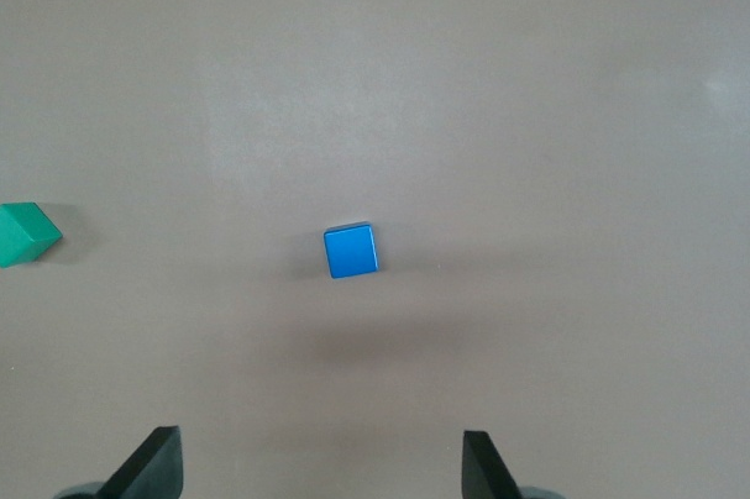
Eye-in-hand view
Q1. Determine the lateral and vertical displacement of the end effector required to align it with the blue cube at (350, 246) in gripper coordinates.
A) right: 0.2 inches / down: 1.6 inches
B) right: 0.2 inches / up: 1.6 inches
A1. B) right: 0.2 inches / up: 1.6 inches

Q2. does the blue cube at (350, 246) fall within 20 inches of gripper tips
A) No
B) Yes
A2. B) Yes

